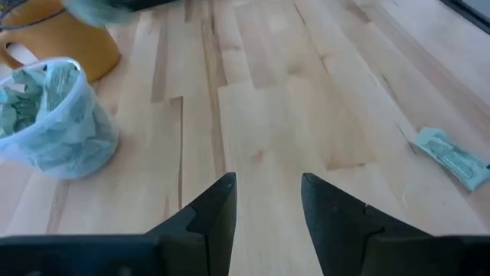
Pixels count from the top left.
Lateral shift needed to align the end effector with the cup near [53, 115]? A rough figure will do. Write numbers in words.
Left: sixteen centimetres
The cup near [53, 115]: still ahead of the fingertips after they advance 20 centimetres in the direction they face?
No
